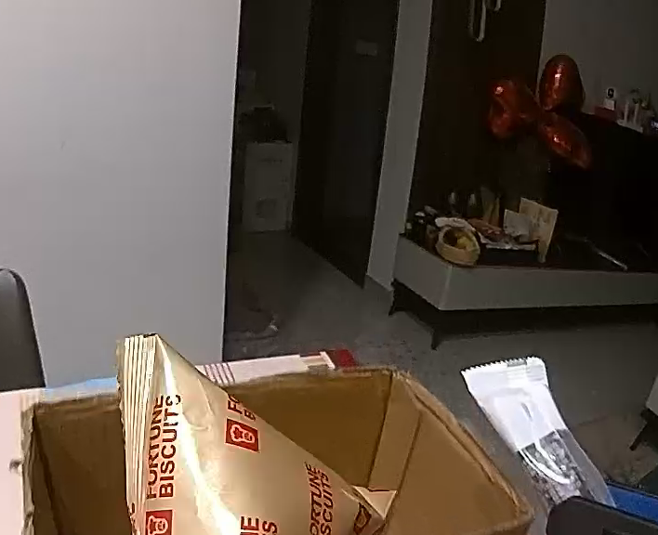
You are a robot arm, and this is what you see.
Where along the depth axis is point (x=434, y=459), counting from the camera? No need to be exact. Approximately 13 inches
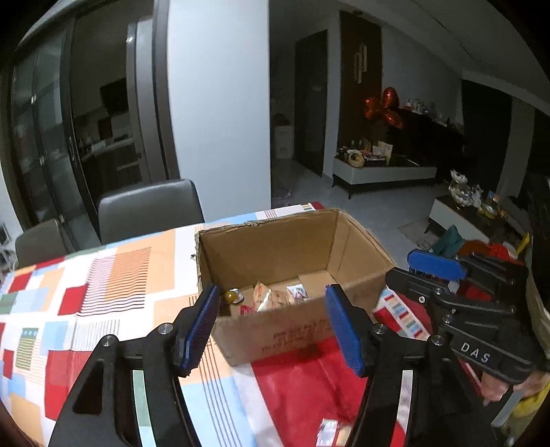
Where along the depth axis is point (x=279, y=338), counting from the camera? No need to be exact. Approximately 9 inches
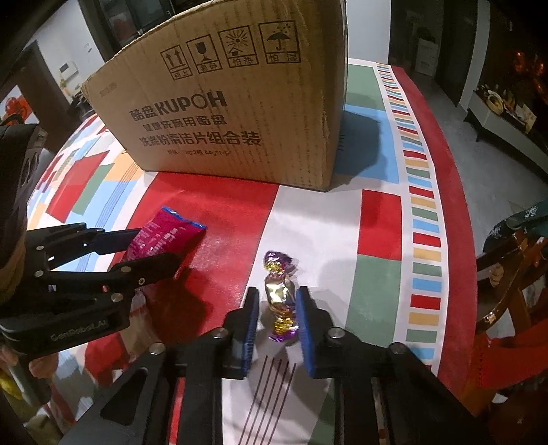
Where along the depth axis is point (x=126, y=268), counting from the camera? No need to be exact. Approximately 4 inches
